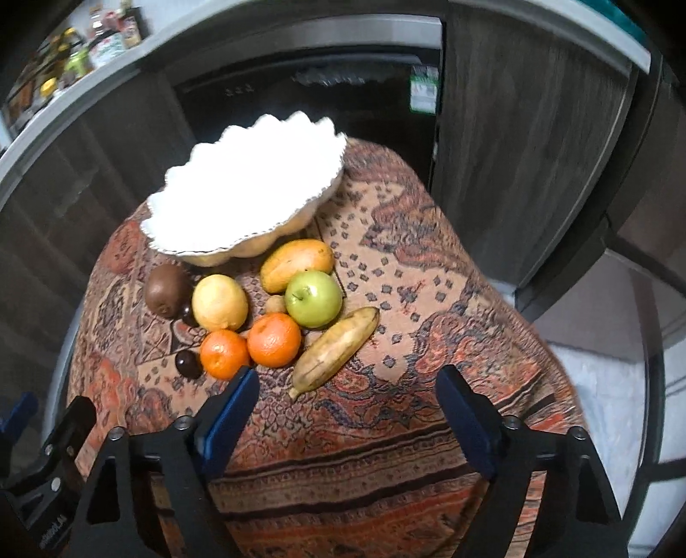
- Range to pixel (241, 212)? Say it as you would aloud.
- thirteen inches
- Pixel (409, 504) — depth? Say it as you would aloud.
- six inches
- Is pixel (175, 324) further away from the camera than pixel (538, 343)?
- yes
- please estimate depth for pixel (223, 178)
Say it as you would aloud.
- fourteen inches
